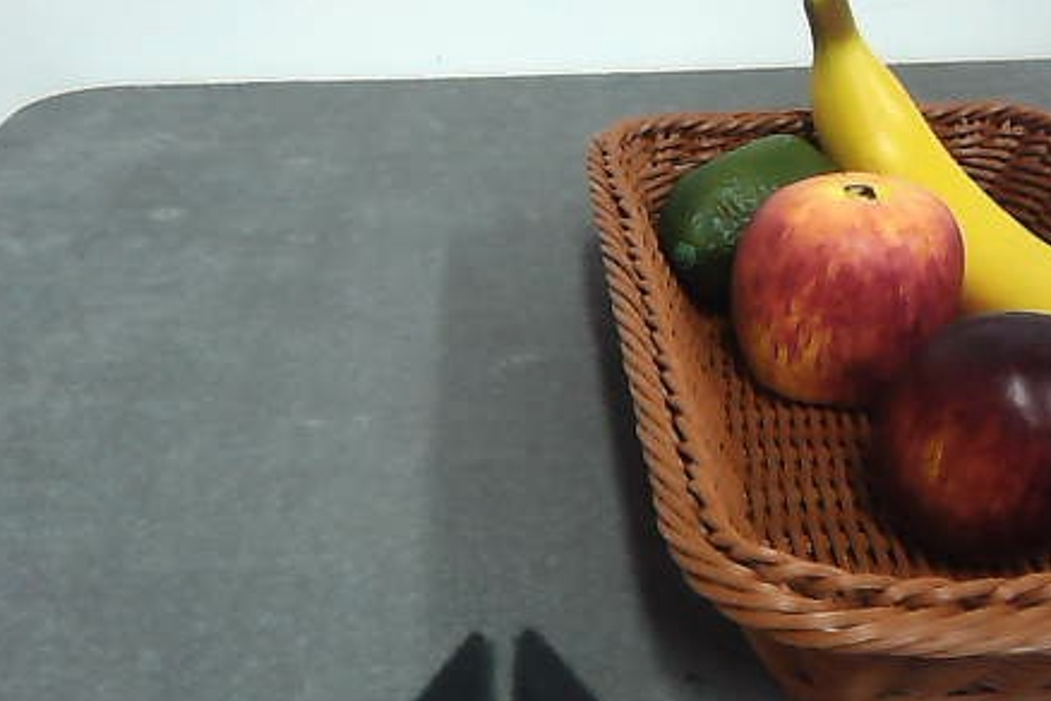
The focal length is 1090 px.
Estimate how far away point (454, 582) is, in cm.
30.2
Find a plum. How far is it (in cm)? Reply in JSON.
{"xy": [1004, 430], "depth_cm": 26.1}
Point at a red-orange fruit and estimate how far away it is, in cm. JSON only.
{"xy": [845, 282], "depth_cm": 31.9}
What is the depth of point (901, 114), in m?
0.40
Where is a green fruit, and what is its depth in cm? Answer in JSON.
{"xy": [733, 200], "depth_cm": 38.2}
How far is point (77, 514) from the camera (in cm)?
32.9
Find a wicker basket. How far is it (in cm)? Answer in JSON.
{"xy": [845, 615], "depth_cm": 20.7}
